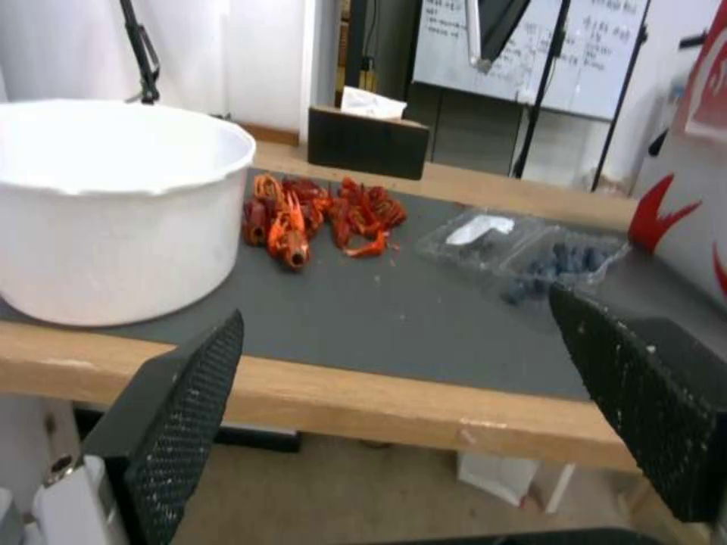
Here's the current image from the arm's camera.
Operator: Need the farther of the container at 564,262 and the spot at pixel 293,440 from the camera.
Robot: The spot at pixel 293,440.
Operator: Checking: how far is the spot at pixel 416,80 from my camera right now (cm)?
Robot: 249.4 centimeters.
Operator: camera to the spot at pixel 644,110 longer than camera to the spot at pixel 239,91?
Robot: Yes.
Operator: What's nearer the camera in this picture, the spot at pixel 279,106 or the spot at pixel 148,242?
Robot: The spot at pixel 148,242.
Operator: Are the camera and the spot at pixel 289,226 separated by more than 70 centimeters?
Robot: No.
Operator: What's the distance between the container at 564,262 and the spot at pixel 148,242 (cm)?
Robot: 43.6 centimeters.
Operator: Estimate the real-world distance between the spot at pixel 644,110 and the spot at pixel 289,226. In cm, please.
Robot: 326.4 centimeters.
